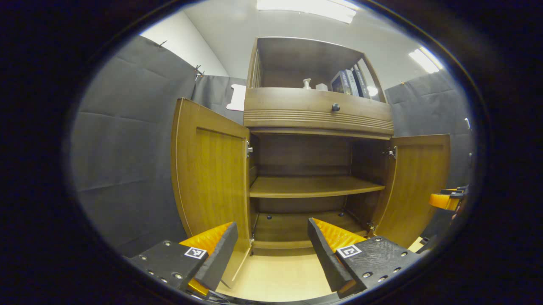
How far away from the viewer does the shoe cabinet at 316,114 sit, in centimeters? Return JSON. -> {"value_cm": 20.1}
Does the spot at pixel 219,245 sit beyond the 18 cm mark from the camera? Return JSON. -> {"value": false}
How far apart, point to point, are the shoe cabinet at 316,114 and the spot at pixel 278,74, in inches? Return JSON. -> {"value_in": 11.4}
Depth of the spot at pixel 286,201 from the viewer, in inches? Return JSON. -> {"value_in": 16.6}
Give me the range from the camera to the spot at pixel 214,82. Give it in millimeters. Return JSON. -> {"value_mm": 512}
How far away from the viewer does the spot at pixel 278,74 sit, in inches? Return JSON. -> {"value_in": 14.8}
